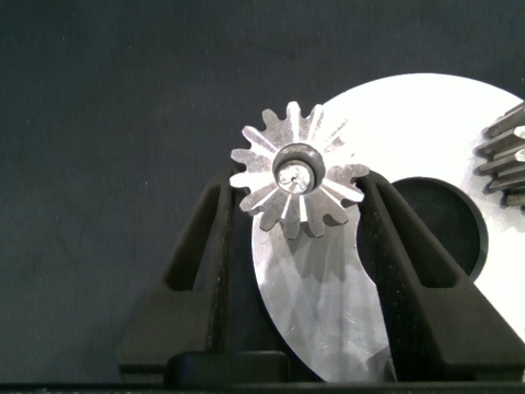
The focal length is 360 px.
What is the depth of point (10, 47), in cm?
18.8
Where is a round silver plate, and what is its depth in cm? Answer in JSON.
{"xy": [418, 115], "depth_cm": 14.7}
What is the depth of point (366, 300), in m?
0.144
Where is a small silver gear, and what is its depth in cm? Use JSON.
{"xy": [302, 171], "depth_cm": 10.8}
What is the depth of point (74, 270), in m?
0.173
